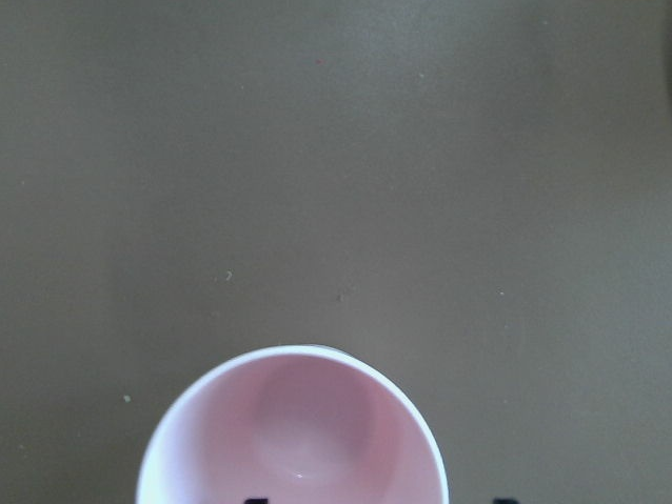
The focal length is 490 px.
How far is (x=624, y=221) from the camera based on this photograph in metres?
0.20

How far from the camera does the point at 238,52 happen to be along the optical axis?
0.697 feet

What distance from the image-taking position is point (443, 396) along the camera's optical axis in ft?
0.66

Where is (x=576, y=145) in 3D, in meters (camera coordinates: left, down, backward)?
(-0.103, -0.045, -0.207)

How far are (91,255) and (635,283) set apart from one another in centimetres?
23.0

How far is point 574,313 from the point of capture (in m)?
0.20

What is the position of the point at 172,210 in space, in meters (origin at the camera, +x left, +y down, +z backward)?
(0.070, -0.018, -0.208)

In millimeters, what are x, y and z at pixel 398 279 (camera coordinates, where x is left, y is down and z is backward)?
(-26, 12, -205)

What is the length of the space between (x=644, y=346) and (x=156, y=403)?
0.20 metres

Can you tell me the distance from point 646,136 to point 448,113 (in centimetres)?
8.5

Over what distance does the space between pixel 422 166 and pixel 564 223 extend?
0.210 feet

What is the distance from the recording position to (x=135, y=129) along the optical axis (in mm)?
211

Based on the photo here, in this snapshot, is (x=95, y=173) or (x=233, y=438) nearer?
(x=233, y=438)

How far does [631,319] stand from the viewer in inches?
7.97

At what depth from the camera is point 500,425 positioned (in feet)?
0.66

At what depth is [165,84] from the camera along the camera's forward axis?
21.2cm

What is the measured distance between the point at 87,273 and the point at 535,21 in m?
0.22

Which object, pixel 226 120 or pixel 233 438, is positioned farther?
pixel 226 120

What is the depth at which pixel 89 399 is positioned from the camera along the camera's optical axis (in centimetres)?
20.4

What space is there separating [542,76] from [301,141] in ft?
0.35
